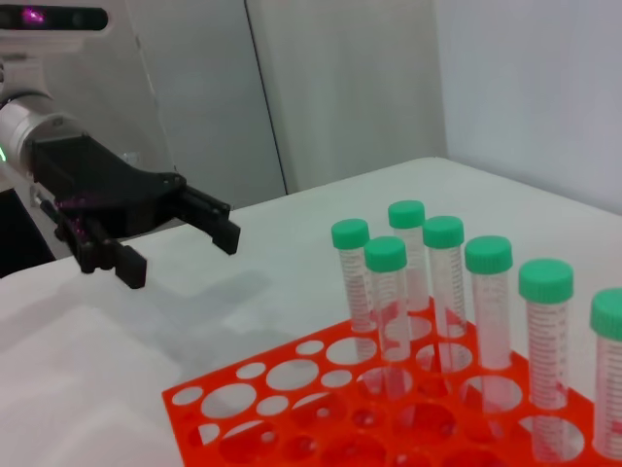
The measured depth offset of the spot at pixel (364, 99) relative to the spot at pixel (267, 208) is 33.6 cm.
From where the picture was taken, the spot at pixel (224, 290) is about 58.6 cm away.
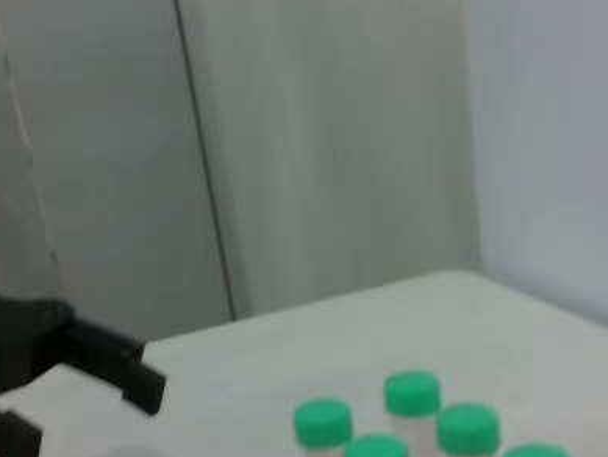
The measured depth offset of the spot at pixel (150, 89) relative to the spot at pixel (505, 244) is 100.0 cm.
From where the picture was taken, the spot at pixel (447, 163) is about 95.7 cm away.
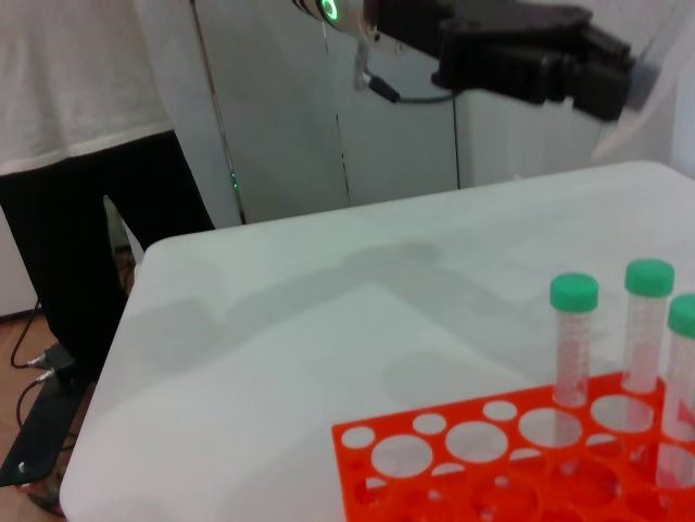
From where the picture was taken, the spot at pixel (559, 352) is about 31.0 cm away.
